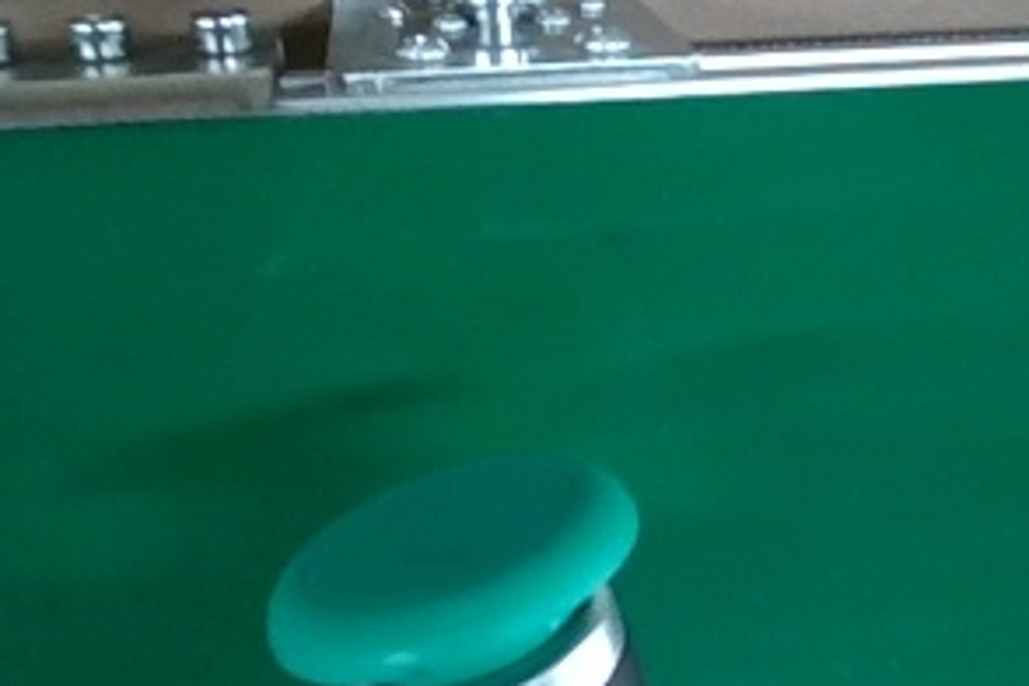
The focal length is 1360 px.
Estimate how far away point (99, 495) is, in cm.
18.3
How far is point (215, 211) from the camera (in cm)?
17.1
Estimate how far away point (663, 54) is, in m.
0.182
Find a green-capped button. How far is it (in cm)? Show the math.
Position in the image: (453, 572)
Edge pixels: (272, 637), (634, 517)
Apparent span = √((634 − 272)² + (637 − 517)²) = 381 px
True span ≈ 3.9 cm
Distance from the camera = focal length × true span / apparent span = 1360 × 3.9 / 381 = 13.9 cm
